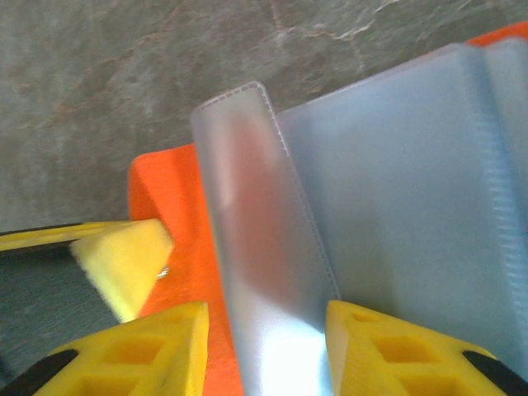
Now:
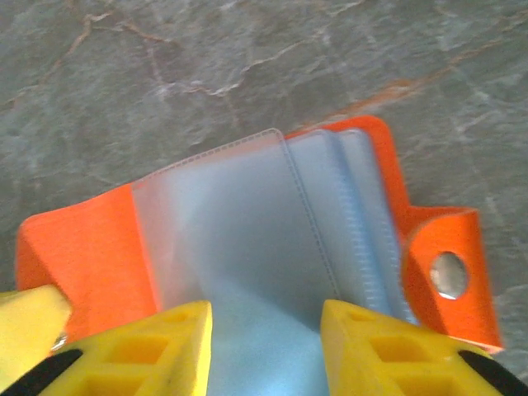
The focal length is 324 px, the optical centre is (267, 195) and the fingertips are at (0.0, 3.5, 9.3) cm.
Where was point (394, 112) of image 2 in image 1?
out of view
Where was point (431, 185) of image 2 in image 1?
out of view
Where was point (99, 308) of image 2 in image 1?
[201, 246]
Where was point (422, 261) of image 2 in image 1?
out of view
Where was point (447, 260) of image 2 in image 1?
out of view
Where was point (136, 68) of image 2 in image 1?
[254, 13]
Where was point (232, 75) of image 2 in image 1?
[361, 16]
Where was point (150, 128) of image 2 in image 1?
[265, 75]
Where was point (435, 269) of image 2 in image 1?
out of view
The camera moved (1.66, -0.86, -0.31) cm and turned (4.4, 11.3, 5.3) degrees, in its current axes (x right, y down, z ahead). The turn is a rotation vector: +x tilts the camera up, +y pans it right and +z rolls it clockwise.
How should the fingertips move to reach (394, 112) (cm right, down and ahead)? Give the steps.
In image 1: out of view, so can't triangulate
Depth by eye ≈ 9.7 cm
Right of the camera = (x - centre x) * depth / focal length = (394 - 267) * 9.7 / 324 = 3.8 cm
Down from the camera = (y - centre y) * depth / focal length = (112 - 195) * 9.7 / 324 = -2.5 cm
Offset = (right, down, depth) - fingertips = (3.8, -2.5, 9.7) - (0.0, 3.5, 9.3) = (3.8, -6.0, 0.4) cm
Between the fingers? no
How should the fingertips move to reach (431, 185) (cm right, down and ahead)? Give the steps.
In image 1: out of view, so can't triangulate
Depth by eye ≈ 9.2 cm
Right of the camera = (x - centre x) * depth / focal length = (431 - 267) * 9.2 / 324 = 4.7 cm
Down from the camera = (y - centre y) * depth / focal length = (185 - 195) * 9.2 / 324 = -0.3 cm
Offset = (right, down, depth) - fingertips = (4.7, -0.3, 9.2) - (0.0, 3.5, 9.3) = (4.7, -3.8, -0.1) cm
Between the fingers? no
